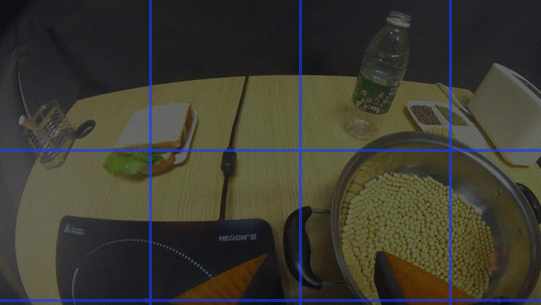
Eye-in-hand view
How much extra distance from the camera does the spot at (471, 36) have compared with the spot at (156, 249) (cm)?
19.5 cm
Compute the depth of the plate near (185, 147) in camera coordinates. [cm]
30.2 cm
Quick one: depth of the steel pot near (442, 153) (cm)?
23.0 cm
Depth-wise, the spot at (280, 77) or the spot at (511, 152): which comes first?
the spot at (511, 152)
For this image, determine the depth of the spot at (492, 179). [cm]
18.9 cm
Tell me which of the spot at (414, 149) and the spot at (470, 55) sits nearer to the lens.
the spot at (414, 149)
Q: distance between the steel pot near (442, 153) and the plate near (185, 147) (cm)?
33.3 cm
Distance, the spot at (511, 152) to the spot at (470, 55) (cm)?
38.8 cm
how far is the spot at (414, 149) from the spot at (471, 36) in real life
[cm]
50.3 cm
